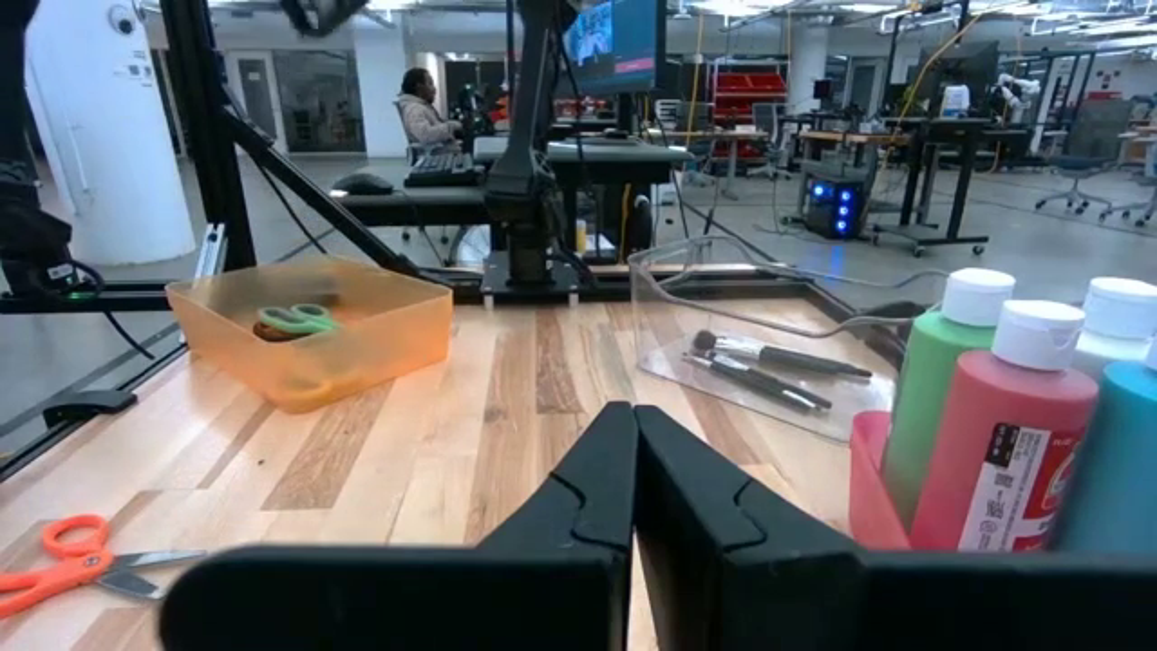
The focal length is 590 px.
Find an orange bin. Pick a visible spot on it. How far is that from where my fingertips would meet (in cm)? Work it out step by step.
Where the fingertips would meet: at (636, 429), depth ≈ 10.9 cm
Orange bin: at (331, 362), depth ≈ 48.9 cm
Ahead = object depth − fingertip depth = 48.9 − 10.9 = 38.0 cm
Right of the fingertips ≈ -21.6 cm
Down from the fingertips ≈ 0.9 cm
Total distance = √(ahead² + right² + down²) = √(38.0² + (-21.6)² + 0.9²) = 43.7 cm
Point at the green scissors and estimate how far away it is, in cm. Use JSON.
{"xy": [302, 319], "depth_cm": 62.2}
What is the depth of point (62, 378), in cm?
235.0
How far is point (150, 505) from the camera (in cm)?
37.3
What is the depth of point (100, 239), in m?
3.316
